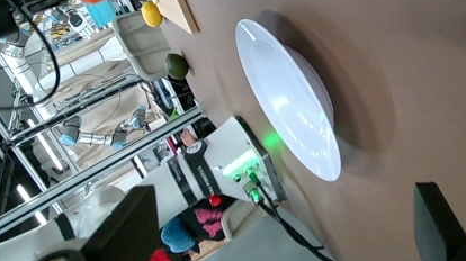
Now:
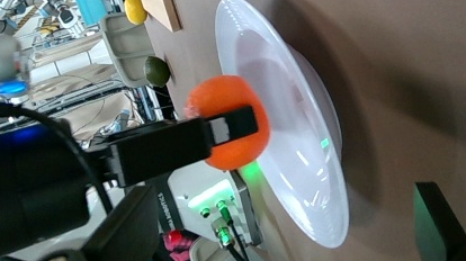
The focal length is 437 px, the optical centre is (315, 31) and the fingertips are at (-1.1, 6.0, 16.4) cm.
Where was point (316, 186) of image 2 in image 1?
[319, 141]
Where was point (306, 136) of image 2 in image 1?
[310, 109]
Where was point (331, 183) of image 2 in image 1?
[328, 139]
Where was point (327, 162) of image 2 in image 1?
[323, 124]
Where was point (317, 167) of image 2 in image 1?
[319, 128]
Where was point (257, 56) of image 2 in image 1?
[268, 57]
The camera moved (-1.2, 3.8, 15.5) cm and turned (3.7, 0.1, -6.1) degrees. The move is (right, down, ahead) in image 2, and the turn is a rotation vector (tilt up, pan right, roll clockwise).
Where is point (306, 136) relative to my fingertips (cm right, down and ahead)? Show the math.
Match in image 1: (310, 109)
Lens distortion: small
Corrected for the turn = (310, 109) rotated by (-3.7, -0.1, 6.1) degrees = (299, 137)
Disparity in x = 299 - 306 = -7 px, too small to triangulate
Estimated depth ~ 38.6 cm
Right of the camera = (x - centre x) * depth / focal length = (306 - 315) * 38.6 / 437 = -0.8 cm
Down from the camera = (y - centre y) * depth / focal length = (136 - 31) * 38.6 / 437 = 9.3 cm
Offset = (right, down, depth) - fingertips = (-0.8, 9.3, 38.6) - (-1.1, 6.0, 16.4) = (0.3, 3.3, 22.2) cm
Would closing now pinch that exact spot? no
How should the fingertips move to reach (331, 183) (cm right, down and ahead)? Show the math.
Match in image 1: (328, 139)
Lens distortion: small, but the shift is too small to rely on once the turn is undone
Estimated depth ~ 30.2 cm
Right of the camera = (x - centre x) * depth / focal length = (331 - 315) * 30.2 / 437 = 1.1 cm
Down from the camera = (y - centre y) * depth / focal length = (183 - 31) * 30.2 / 437 = 10.5 cm
Offset = (right, down, depth) - fingertips = (1.1, 10.5, 30.2) - (-1.1, 6.0, 16.4) = (2.2, 4.5, 13.8) cm
Would closing now pinch that exact spot? no
